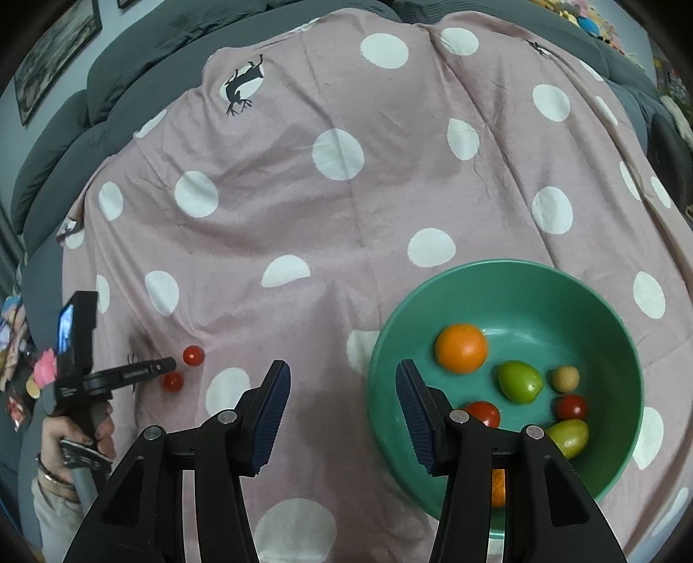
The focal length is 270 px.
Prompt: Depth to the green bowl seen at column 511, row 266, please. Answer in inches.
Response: ~7.6in

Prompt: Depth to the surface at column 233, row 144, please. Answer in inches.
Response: ~11.1in

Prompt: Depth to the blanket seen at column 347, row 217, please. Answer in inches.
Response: ~13.8in

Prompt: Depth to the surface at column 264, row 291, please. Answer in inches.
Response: ~13.1in

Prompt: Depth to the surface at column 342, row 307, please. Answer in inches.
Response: ~10.8in

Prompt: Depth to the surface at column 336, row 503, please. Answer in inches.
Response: ~6.1in

